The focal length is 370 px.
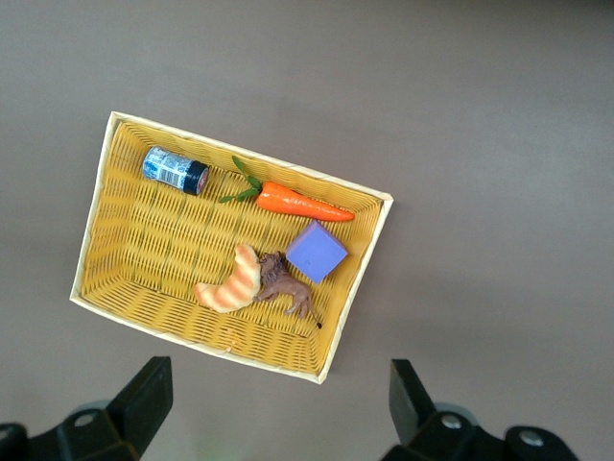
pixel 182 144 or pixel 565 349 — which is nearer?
pixel 182 144

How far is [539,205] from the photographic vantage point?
556mm

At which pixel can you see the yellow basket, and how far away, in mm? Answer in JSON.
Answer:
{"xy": [96, 240], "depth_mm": 503}

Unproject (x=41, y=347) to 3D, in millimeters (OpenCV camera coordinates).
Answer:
(-444, 191, 610)

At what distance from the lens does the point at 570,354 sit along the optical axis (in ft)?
1.936

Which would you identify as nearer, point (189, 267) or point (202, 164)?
point (202, 164)

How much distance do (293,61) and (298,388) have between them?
0.509m

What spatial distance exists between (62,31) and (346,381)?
2.241 ft

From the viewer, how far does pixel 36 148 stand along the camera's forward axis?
1.832 ft

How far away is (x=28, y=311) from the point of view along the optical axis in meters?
0.600

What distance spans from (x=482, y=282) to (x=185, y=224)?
46.6 cm

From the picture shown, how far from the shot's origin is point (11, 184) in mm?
568

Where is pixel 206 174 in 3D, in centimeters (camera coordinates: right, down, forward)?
(-14.7, -8.2, 53.1)

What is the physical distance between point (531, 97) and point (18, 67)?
0.749 metres

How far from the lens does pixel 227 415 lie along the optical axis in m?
0.623

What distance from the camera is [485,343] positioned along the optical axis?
1.936 feet

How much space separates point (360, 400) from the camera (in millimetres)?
613
